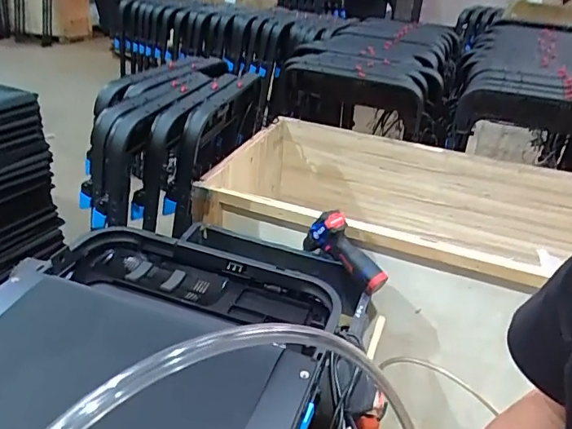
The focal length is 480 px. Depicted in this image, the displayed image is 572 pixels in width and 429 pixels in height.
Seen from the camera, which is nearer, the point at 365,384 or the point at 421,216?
the point at 365,384

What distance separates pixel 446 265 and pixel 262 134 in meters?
0.782

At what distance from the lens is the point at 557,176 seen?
1586mm

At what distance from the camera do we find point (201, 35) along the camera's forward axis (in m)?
2.200

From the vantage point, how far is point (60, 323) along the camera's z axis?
26.68 inches

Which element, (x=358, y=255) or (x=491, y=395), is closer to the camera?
(x=358, y=255)

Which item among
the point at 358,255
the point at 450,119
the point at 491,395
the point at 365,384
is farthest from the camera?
the point at 450,119

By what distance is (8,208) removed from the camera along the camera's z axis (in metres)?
1.736

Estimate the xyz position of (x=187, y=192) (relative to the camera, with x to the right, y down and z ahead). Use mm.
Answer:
(-237, -52, 1150)

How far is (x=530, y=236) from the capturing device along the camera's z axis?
64.66 inches

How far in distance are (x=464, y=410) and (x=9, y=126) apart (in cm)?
164.8

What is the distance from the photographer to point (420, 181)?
1759mm

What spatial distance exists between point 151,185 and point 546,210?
1.288m

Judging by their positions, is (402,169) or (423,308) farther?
(402,169)

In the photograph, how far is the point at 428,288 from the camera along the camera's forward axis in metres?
1.149

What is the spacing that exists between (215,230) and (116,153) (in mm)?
304

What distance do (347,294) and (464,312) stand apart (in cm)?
28.9

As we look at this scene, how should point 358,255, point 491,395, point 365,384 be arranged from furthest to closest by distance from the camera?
point 491,395
point 358,255
point 365,384

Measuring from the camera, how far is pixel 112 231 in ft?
2.898

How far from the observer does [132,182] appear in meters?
1.083

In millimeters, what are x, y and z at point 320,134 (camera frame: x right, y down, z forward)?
(131, -301, 1822)

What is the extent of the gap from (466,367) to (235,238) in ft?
2.130

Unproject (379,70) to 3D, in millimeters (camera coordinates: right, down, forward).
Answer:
(349, -538, 1798)
